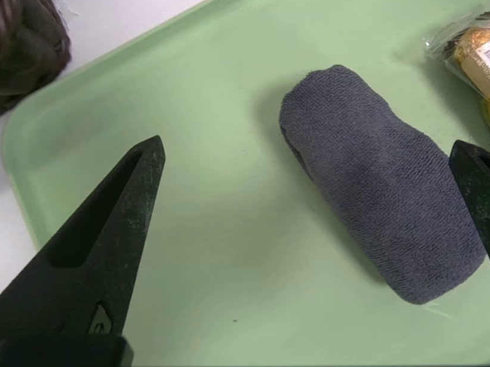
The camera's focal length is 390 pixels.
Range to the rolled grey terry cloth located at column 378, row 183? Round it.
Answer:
about 18 cm
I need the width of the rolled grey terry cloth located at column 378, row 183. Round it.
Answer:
about 6 cm
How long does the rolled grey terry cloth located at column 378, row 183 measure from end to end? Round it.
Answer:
about 12 cm
